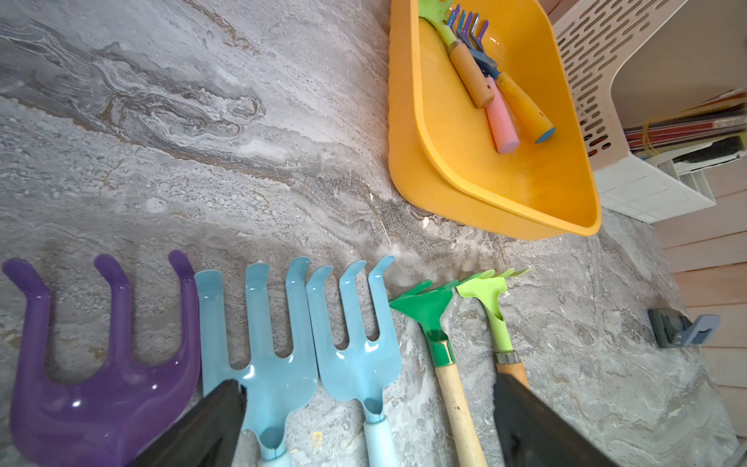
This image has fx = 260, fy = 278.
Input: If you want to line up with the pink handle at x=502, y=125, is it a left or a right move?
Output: right
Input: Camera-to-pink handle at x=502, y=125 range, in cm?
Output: 33.0 cm
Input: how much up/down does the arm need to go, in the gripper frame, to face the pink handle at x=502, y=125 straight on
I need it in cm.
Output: 5.9 cm up
